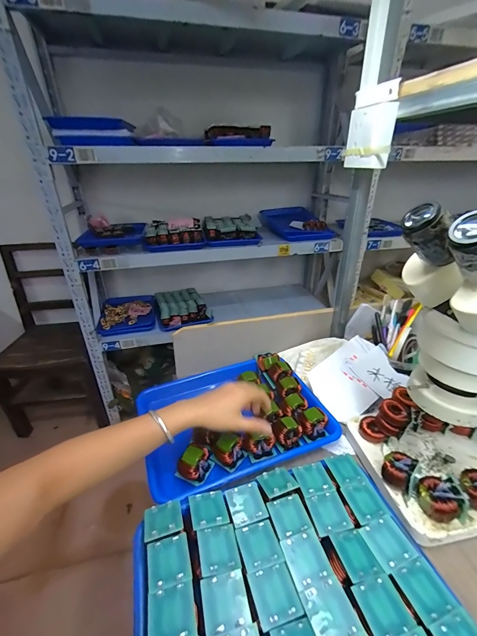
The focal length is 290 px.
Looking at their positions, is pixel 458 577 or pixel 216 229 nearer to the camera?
pixel 458 577

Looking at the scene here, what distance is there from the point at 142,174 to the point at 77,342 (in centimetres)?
86.4

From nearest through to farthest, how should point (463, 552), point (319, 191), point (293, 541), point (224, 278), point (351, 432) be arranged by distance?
point (293, 541) → point (463, 552) → point (351, 432) → point (319, 191) → point (224, 278)

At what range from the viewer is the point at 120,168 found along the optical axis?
3.723ft

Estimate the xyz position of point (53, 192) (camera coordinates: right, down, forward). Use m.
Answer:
(-0.667, -0.451, 1.045)

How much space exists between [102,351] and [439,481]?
1.28 m

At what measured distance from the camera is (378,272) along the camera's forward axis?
1.77 metres

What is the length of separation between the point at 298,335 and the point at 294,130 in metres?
1.41

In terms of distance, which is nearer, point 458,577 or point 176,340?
point 458,577

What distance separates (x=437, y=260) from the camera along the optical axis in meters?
0.29

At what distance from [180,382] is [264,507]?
1.037 ft

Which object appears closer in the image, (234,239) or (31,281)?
(234,239)

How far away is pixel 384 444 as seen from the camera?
482 mm

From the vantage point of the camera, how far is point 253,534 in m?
0.35

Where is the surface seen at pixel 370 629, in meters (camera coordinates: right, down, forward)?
(0.126, 0.298, 0.277)

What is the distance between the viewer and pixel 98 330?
1316mm

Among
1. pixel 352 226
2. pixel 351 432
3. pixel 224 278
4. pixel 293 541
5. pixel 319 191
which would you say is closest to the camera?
pixel 293 541

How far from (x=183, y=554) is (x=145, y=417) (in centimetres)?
16.6

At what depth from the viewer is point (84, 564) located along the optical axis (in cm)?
98.2

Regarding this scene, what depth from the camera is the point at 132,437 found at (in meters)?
0.39

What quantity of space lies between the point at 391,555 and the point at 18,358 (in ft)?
5.24

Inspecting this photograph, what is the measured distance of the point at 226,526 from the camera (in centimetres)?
35.5

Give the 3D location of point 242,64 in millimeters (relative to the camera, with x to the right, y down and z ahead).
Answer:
(16, -1042, 1192)
